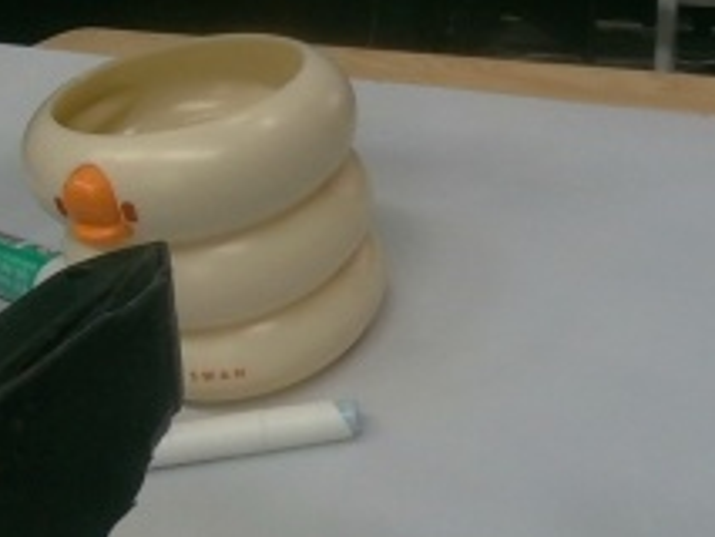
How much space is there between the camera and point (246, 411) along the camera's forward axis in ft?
0.827

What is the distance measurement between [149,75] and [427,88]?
21.4cm

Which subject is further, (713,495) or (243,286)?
(243,286)

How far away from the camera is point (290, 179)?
0.214 metres

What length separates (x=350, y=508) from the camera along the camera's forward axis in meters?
0.215

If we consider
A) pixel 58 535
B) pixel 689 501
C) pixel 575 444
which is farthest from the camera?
pixel 575 444

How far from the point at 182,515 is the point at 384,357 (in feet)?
0.265

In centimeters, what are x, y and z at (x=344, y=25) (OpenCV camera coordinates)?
(-2.9, -57.2, 170.5)

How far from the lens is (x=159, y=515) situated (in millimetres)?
226

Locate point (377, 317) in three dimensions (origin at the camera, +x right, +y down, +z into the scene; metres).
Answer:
(0.008, 0.018, 0.279)

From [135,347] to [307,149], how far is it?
0.465 ft

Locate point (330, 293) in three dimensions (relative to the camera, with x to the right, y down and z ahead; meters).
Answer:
(-0.008, 0.008, 0.245)

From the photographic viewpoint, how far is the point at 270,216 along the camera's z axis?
0.720 feet

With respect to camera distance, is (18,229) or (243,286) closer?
(243,286)

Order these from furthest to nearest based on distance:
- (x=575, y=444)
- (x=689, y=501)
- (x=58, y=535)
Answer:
(x=575, y=444) → (x=689, y=501) → (x=58, y=535)

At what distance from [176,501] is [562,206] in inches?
7.63

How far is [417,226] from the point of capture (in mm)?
322

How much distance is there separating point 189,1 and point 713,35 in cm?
138.5

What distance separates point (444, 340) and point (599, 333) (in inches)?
2.16

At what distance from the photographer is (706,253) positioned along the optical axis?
0.896 ft

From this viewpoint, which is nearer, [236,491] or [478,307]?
[236,491]

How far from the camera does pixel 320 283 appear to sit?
239 millimetres

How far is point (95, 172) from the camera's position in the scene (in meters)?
0.199
